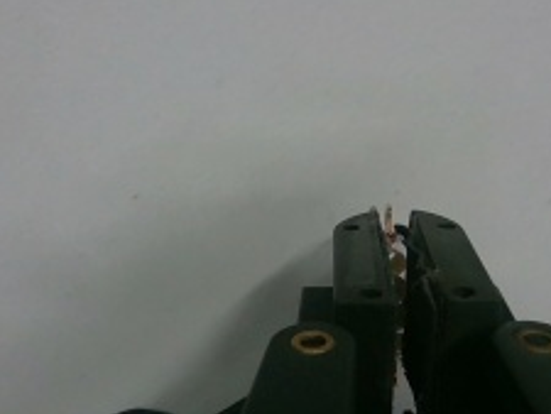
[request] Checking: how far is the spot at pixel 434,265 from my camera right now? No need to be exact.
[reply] 8 cm
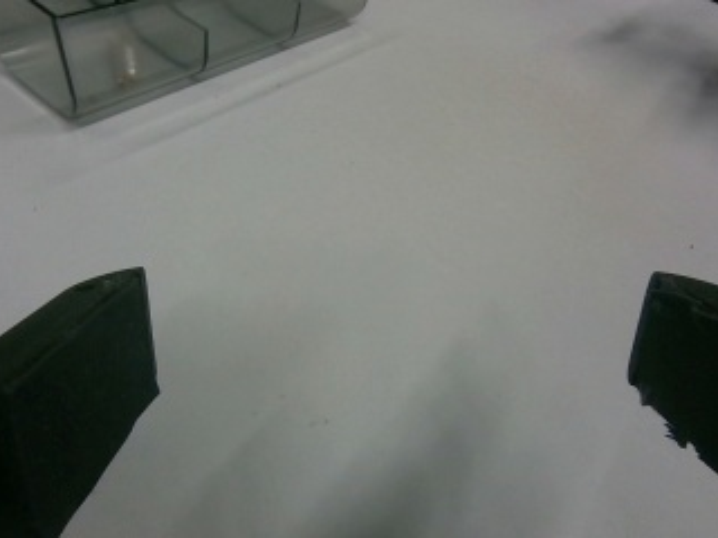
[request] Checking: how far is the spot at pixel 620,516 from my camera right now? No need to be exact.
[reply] 14 cm
